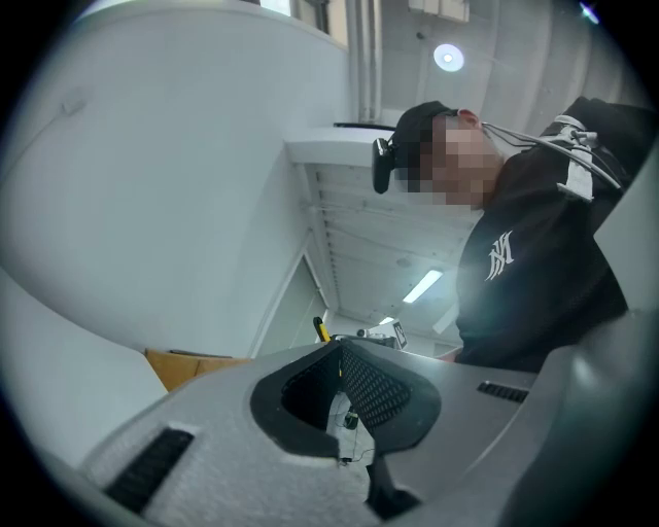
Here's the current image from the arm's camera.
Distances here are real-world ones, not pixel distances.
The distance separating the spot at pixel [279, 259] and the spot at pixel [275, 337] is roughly 1.3 m.
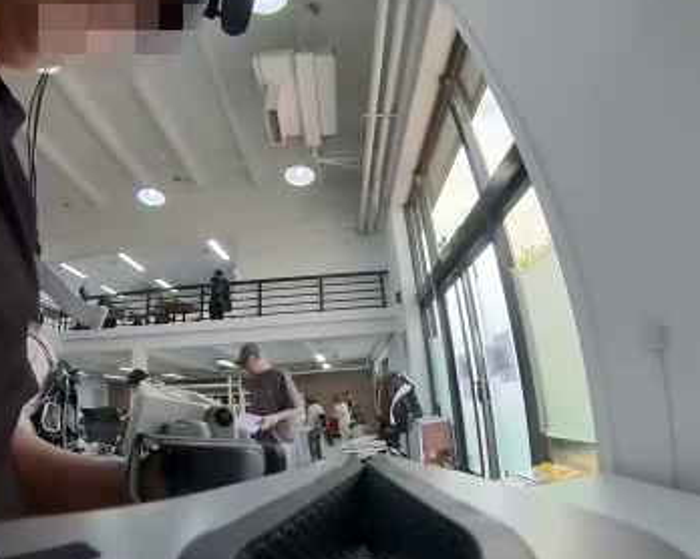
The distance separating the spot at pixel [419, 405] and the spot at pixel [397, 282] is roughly 2.3 m.
